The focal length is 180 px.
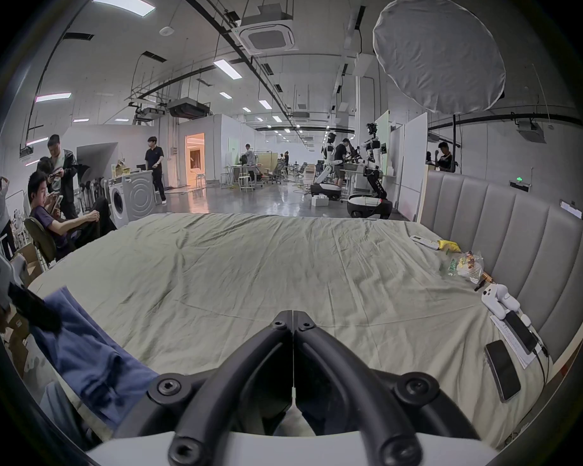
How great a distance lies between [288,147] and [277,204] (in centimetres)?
409.3

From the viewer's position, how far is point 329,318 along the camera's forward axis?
0.347 meters

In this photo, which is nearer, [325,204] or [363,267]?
[363,267]

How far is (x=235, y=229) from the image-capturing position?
0.816 meters

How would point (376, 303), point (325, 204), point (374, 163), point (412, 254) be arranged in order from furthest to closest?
point (325, 204) > point (374, 163) > point (412, 254) > point (376, 303)

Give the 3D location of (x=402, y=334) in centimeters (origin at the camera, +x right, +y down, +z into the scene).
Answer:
(22.8, 20.8, 28.3)

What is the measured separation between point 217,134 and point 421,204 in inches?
286.68

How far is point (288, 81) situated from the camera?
18.039 feet

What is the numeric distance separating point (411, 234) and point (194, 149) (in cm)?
813.2

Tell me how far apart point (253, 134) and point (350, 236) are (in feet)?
24.619

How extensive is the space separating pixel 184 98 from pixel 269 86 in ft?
10.591

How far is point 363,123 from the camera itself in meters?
4.804

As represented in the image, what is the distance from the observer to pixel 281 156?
6.633 m

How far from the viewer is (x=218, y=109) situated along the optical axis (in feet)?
19.861

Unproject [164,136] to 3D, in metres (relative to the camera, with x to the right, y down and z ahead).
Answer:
(-5.134, -3.910, 5.404)

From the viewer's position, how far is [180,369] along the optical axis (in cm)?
20.6

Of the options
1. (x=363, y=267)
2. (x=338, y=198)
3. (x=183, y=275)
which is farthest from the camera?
(x=338, y=198)

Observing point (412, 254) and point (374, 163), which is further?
point (374, 163)

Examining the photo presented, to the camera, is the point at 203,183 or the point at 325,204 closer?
the point at 325,204

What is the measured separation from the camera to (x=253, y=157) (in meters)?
5.905

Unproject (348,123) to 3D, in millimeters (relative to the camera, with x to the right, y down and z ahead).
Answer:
(2239, -4382, 6090)

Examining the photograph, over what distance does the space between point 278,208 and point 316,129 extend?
4.889m

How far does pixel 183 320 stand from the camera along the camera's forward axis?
310 millimetres
